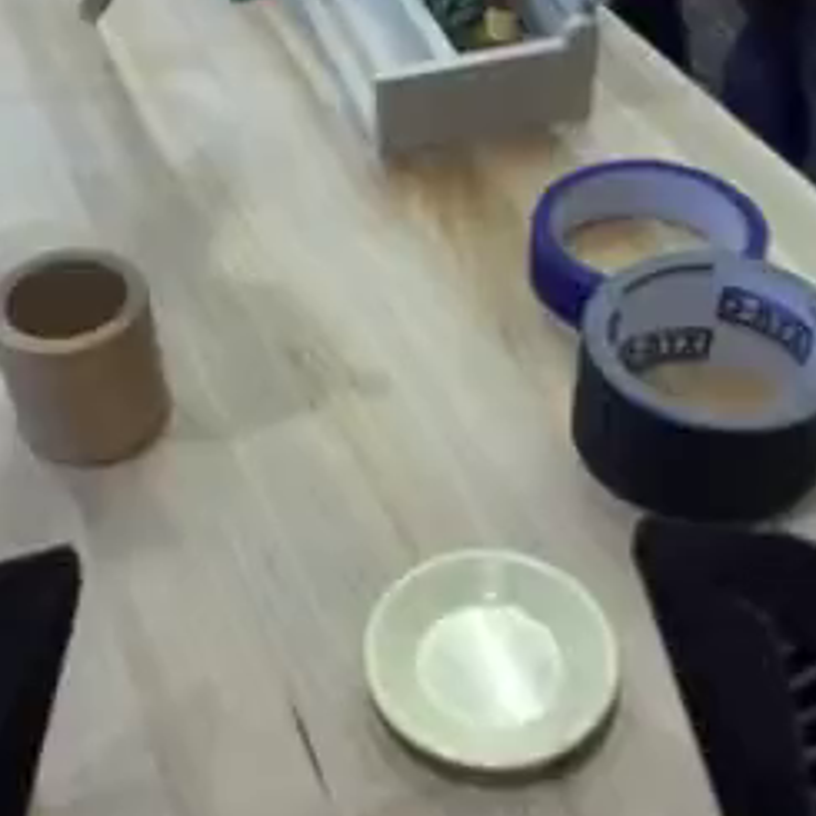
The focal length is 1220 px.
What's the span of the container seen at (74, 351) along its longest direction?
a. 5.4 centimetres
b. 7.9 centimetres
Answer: b
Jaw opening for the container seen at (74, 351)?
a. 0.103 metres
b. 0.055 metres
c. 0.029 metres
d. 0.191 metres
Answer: b
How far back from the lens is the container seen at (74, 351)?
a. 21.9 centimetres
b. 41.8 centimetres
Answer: b
